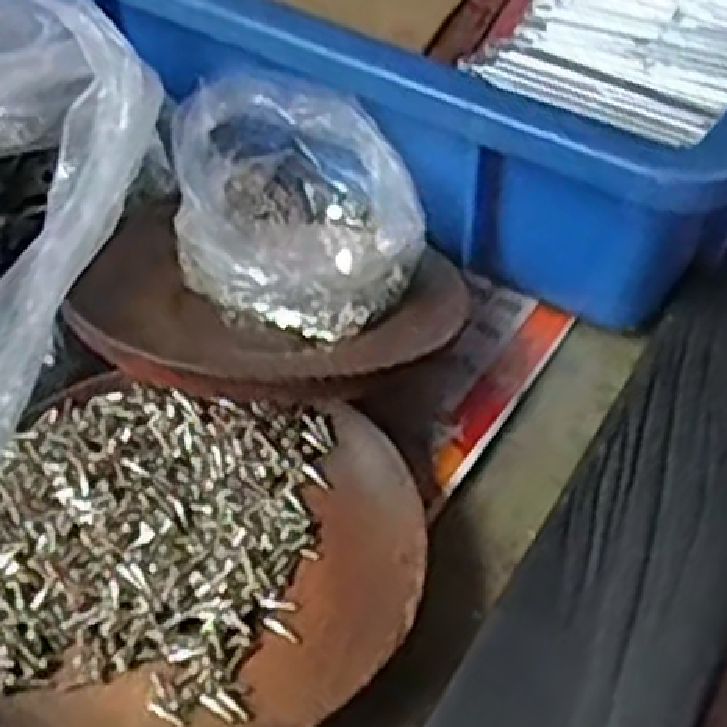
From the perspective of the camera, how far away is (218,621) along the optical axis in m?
0.282

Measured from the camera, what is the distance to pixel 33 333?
12.07 inches

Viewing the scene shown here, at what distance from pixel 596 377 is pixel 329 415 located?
0.085 m

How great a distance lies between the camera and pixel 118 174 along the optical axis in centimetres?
34.7

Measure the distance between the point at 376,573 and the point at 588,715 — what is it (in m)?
0.056

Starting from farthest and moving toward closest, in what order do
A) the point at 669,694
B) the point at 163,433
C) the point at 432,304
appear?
the point at 432,304 → the point at 163,433 → the point at 669,694

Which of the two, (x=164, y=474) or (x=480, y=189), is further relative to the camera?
(x=480, y=189)

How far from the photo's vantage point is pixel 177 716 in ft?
0.865

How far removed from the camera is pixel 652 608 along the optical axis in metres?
0.295

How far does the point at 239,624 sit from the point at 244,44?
0.174 metres

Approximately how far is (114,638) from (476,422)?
0.115m

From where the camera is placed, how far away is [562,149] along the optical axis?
30.8 centimetres

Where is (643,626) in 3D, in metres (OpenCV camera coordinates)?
(0.067, 0.062, 0.292)

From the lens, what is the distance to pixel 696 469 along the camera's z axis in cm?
32.2

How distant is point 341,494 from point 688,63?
0.716ft

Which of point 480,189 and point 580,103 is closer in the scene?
point 480,189

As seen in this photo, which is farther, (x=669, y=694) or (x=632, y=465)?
(x=632, y=465)

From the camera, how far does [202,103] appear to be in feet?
1.180

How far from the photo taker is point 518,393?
0.346m

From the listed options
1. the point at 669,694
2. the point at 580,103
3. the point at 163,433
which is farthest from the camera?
the point at 580,103

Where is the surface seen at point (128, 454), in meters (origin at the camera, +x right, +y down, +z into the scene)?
(-0.060, 0.023, 0.307)

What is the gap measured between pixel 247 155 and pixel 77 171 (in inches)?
2.45

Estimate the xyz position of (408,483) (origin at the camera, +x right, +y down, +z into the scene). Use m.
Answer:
(0.011, 0.030, 0.300)
